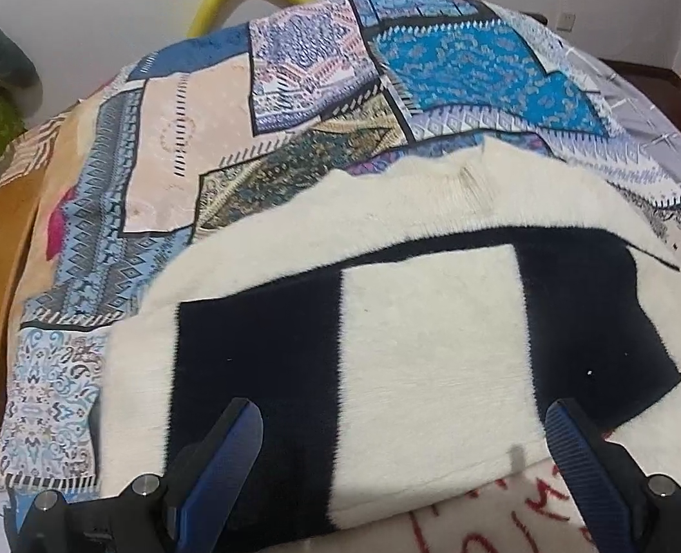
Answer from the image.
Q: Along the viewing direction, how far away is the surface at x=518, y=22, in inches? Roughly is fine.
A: about 21 inches
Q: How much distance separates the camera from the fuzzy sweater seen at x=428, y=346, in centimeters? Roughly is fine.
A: about 19 centimeters
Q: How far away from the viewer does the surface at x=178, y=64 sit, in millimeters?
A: about 540 millimeters
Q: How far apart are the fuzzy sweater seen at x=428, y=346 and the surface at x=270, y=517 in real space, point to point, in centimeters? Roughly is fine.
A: about 11 centimeters
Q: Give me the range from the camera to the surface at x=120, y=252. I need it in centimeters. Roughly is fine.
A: about 39 centimeters
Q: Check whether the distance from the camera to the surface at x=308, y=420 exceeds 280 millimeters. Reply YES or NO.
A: NO
